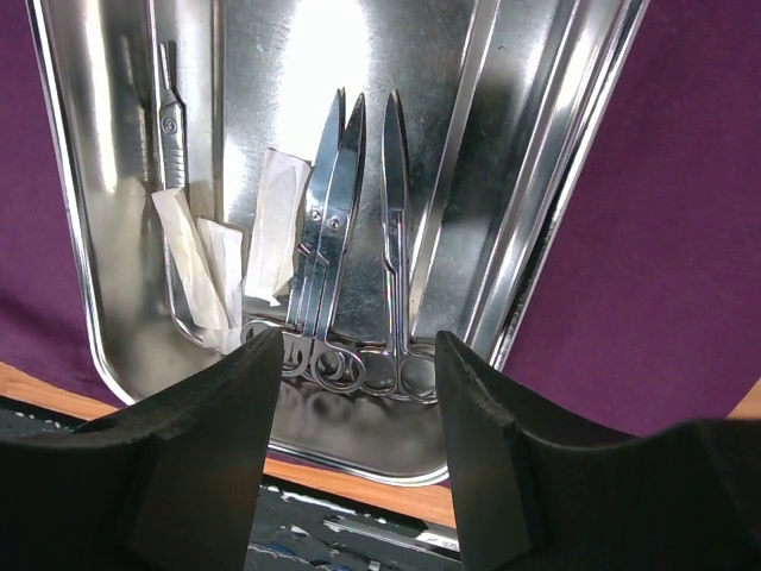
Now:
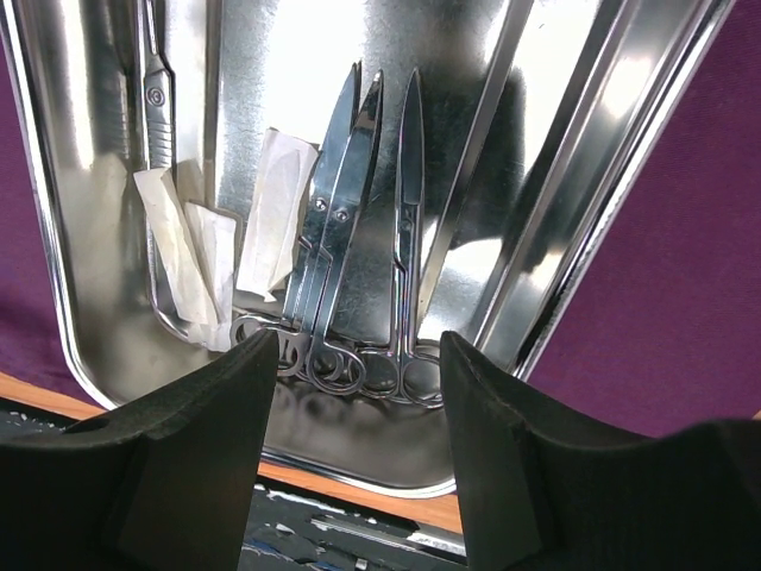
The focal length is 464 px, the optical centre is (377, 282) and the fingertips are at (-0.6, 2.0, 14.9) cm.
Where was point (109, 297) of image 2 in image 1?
[132, 306]
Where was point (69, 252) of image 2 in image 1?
[96, 265]
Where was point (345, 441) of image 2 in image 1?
[349, 437]
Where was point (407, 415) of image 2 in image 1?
[405, 411]
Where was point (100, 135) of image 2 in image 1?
[122, 161]
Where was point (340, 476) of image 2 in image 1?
[344, 467]
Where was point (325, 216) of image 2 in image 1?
[320, 225]
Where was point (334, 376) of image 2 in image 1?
[337, 376]
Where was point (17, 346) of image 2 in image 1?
[51, 355]
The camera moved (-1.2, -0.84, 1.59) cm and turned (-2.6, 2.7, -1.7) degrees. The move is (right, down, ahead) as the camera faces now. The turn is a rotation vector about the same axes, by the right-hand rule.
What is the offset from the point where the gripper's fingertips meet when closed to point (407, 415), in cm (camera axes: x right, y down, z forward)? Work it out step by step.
Match in image 1: (405, 411)
Lens distortion: small
Without the rotation = (405, 411) rotated by (2.6, -2.7, 1.7) degrees = (379, 389)
Parallax in x = 379 − 407 = -28 px
Pixels from centre = 379 − 377 = 2 px
Depth = (focal length × move right − pixels from centre × move ahead) ÷ parallax = (464 × (-1.2) − 2 × 1.59) ÷ (-28) = (-556.8 − 3.18) ÷ (-28) = -559.98 ÷ (-28) = 20.0 cm
Right of the camera = (x − centre x) × depth ÷ focal length = (407 − 377) × 20.0 ÷ 464 = 1.3 cm
Down from the camera = (y − centre y) × depth ÷ focal length = (415 − 282) × 20.0 ÷ 464 = 5.7 cm
From the fingertips = (right, down, depth) − fingertips = (1.3, 5.7, 20.0) − (-0.6, 2.0, 14.9) = (1.9, 3.7, 5.1) cm
Between the fingers? no
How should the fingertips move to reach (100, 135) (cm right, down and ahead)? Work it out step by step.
Match in image 1: (122, 161)
Lens distortion: small, but the point shifts too little to triangulate reliably
Estimated depth ≈ 15.4 cm
Right of the camera ≈ -9.3 cm
Down from the camera ≈ -5.0 cm
From the fingertips = (right, down, depth) − fingertips = (-9.3, -5.0, 15.4) − (-0.6, 2.0, 14.9) = (-8.7, -7.0, 0.5) cm
Between the fingers? no
